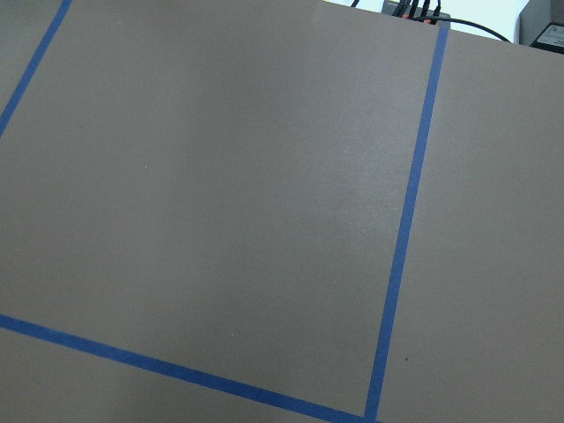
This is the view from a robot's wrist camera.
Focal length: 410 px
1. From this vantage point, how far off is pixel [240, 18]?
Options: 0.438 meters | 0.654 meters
0.438 meters
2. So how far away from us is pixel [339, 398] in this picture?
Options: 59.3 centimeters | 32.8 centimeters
32.8 centimeters
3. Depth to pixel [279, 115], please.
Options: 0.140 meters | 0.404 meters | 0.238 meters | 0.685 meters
0.404 meters
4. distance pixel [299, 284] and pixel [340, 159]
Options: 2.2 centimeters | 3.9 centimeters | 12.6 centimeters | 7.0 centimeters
12.6 centimeters
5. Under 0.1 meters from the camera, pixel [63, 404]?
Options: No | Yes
No
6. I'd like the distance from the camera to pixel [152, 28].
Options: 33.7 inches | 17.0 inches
17.0 inches
